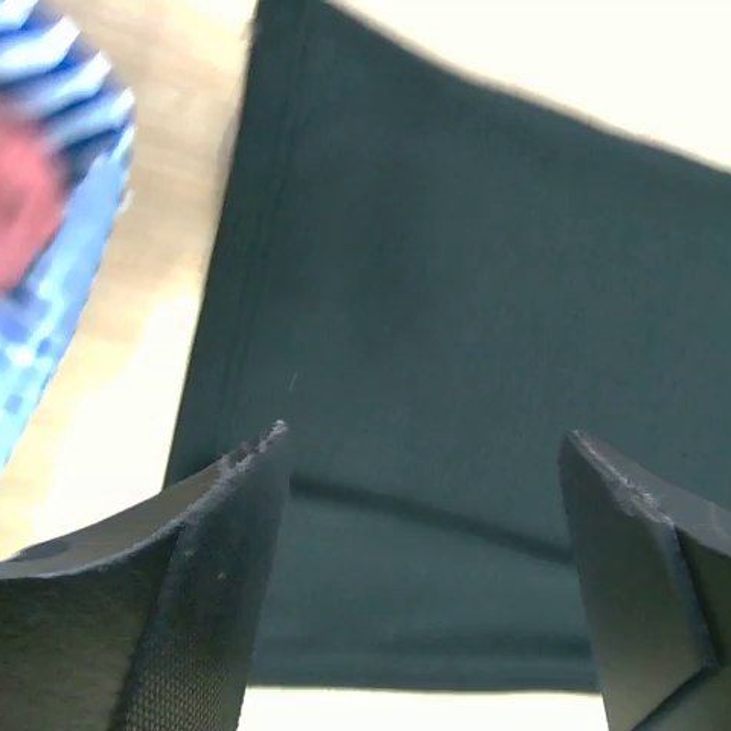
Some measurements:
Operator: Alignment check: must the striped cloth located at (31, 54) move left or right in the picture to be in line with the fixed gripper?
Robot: Right
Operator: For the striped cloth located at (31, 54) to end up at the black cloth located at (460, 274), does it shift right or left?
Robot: Right
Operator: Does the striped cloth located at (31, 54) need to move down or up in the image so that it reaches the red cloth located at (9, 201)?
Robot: Down
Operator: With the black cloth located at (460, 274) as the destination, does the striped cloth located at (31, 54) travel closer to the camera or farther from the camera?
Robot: Farther
